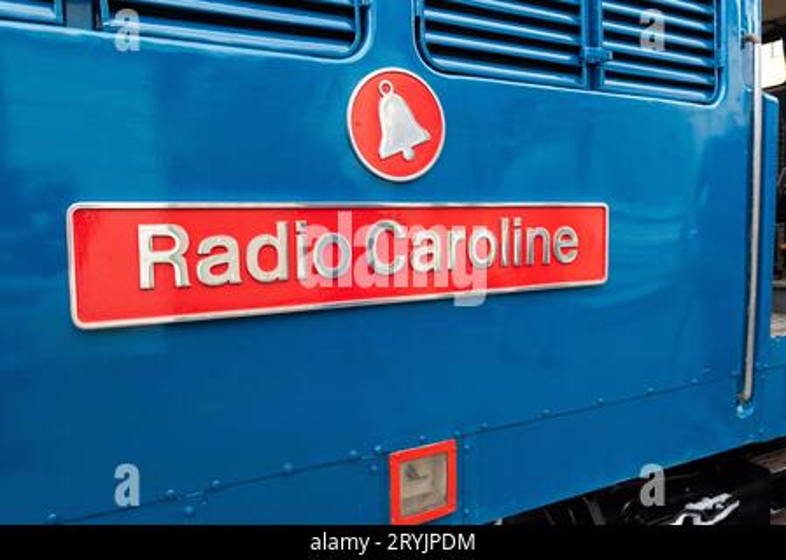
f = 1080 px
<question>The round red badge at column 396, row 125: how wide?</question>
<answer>0.8 ft</answer>
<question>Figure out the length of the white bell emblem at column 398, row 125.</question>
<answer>0.6 ft</answer>
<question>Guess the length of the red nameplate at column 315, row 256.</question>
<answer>3.7 ft</answer>
